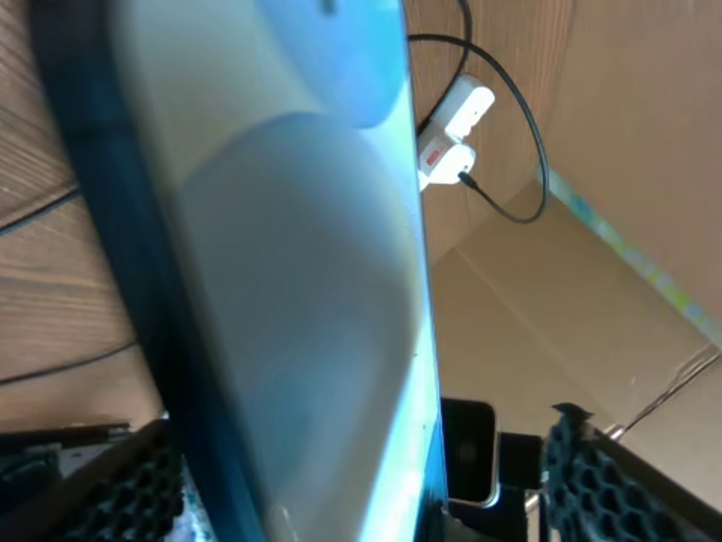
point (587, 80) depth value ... 63.8 centimetres.
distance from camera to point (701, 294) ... 79.4 centimetres.
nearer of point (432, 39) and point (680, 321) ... Point (432, 39).
